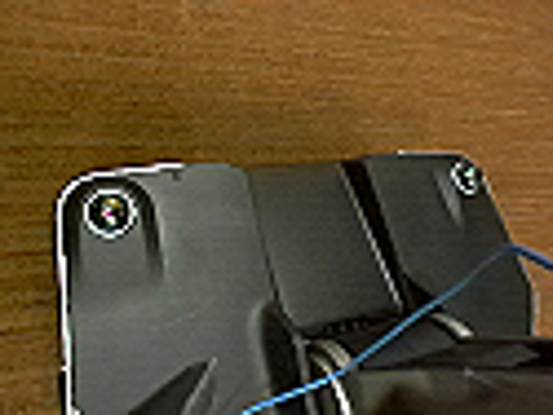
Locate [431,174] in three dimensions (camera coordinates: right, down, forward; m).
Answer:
(0.245, -0.053, 0.641)

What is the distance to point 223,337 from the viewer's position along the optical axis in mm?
444

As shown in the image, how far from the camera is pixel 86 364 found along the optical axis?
402 mm

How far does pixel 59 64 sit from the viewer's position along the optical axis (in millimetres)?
750

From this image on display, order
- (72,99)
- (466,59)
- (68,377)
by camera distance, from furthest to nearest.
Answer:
(466,59) → (72,99) → (68,377)

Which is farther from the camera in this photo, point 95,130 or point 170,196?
point 95,130

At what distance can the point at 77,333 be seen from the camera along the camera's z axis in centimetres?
40.7

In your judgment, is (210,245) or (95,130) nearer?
(210,245)

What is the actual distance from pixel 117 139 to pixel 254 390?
0.425 metres

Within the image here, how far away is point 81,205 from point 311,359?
0.983ft

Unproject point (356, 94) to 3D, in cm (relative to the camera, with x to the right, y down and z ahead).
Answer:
(16.1, -23.0, 81.9)

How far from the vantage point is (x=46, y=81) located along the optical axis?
28.31 inches

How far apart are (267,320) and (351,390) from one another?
125mm

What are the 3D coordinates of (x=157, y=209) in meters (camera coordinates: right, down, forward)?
(-0.141, 0.003, 0.471)

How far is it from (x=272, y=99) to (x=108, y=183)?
0.397 meters

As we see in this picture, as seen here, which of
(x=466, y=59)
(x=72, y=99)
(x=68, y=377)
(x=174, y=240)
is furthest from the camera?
(x=466, y=59)

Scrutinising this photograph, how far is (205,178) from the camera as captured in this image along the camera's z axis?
51.2cm

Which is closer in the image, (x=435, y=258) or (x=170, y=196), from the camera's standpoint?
(x=170, y=196)

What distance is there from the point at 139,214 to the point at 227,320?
0.521 feet

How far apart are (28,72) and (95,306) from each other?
0.540 m

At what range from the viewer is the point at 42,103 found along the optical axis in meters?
0.683

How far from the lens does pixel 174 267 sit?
0.457 m

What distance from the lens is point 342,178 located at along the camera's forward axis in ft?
2.099
